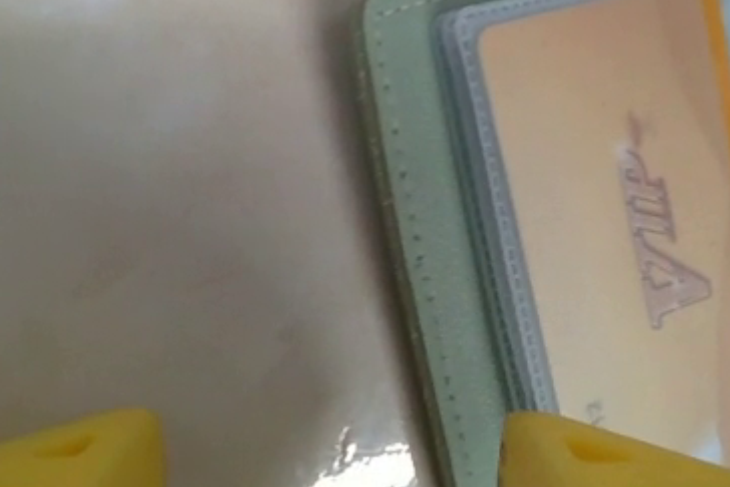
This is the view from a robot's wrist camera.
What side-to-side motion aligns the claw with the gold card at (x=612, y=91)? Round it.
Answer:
To be in line with the gold card at (x=612, y=91), the fingertips should slide 4 cm to the right.
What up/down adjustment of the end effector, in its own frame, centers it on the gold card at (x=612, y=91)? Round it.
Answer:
The gripper's vertical error to the gold card at (x=612, y=91), expressed in its own frame, is 3 cm up.
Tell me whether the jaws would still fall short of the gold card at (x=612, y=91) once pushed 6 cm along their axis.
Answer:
no
